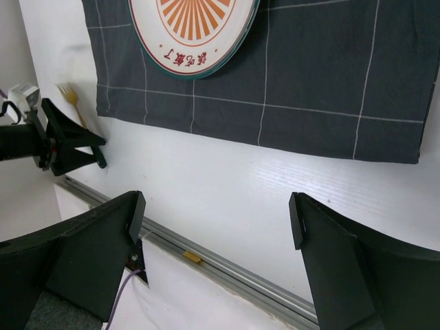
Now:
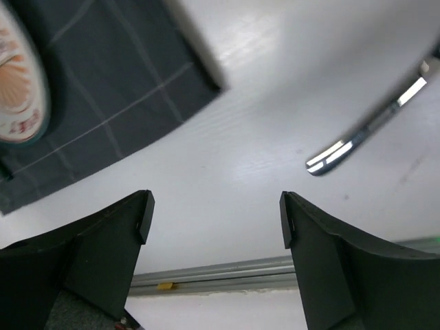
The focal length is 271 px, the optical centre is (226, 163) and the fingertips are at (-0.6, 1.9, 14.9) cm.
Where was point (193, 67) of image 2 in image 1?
[420, 126]
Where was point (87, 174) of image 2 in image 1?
[208, 134]
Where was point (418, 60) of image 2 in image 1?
out of view
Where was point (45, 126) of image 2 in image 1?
[204, 74]
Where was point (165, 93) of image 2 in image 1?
[360, 126]
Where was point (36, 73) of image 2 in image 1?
[235, 24]
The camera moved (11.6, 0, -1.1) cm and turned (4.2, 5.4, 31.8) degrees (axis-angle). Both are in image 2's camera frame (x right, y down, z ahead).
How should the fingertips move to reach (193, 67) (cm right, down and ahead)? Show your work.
Same point in image 1: (420, 126)
Lens distortion: small
Corrected for the turn = (420, 126) rotated by (-4.2, -5.4, -31.8) degrees = (343, 64)
Parallax in x = 343 - 193 = 150 px
Pixels from centre = 343 - 226 = 117 px
Depth = (focal length * move right - pixels from centre * move ahead) / parallax = (271 * 11.6 - 117 * (-1.1)) / 150 = (3143.6 - (-128.7)) / 150 = 3272.3 / 150 = 21.8 cm
Right of the camera = (x - centre x) * depth / focal length = (193 - 226) * 21.8 / 271 = -2.7 cm
Down from the camera = (y - centre y) * depth / focal length = (67 - 163) * 21.8 / 271 = -7.7 cm
From the fingertips = (right, down, depth) - fingertips = (-2.7, -7.7, 21.8) - (-0.6, 1.9, 14.9) = (-2.1, -9.6, 6.9) cm
If I closed now, would that point be between the fingertips? no
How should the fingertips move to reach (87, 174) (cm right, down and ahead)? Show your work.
Same point in image 1: (208, 134)
Lens distortion: small
Corrected for the turn = (208, 134) rotated by (-4.2, -5.4, -31.8) degrees = (176, 174)
Parallax in x = 176 - 87 = 89 px
Pixels from centre = 176 - 226 = -50 px
Depth = (focal length * move right - pixels from centre * move ahead) / parallax = (271 * 11.6 - (-50) * (-1.1)) / 89 = (3143.6 - 55) / 89 = 3088.6 / 89 = 34.7 cm
Right of the camera ≈ -18.0 cm
Down from the camera ≈ 1.5 cm
From the fingertips = (right, down, depth) - fingertips = (-18.0, 1.5, 34.7) - (-0.6, 1.9, 14.9) = (-17.4, -0.4, 19.8) cm
If I closed now, would that point be between the fingertips? no
